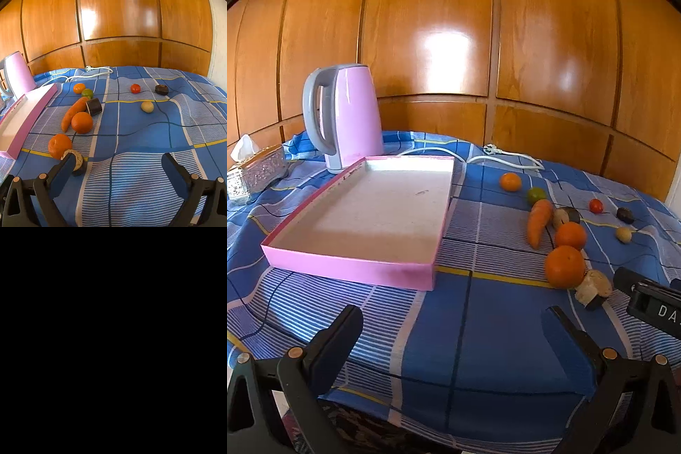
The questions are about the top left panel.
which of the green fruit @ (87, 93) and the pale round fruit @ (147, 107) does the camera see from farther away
The green fruit.
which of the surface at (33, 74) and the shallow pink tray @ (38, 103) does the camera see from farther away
The surface at (33, 74).
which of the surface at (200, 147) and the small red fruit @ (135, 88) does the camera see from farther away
The small red fruit @ (135, 88).
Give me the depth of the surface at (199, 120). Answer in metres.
0.182 metres.
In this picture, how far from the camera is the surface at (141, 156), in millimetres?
134 millimetres.
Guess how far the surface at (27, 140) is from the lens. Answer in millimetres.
178 millimetres.
